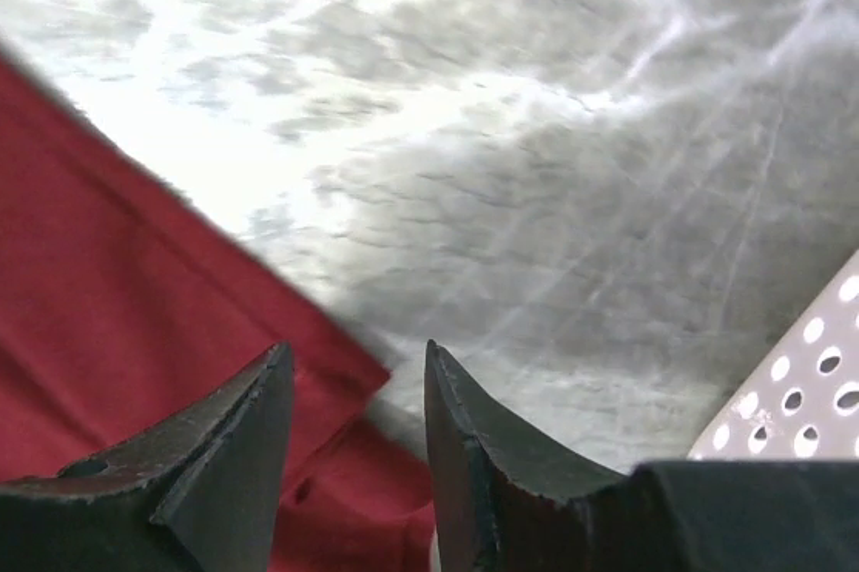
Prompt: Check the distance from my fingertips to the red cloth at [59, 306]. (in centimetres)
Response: 8.2 cm

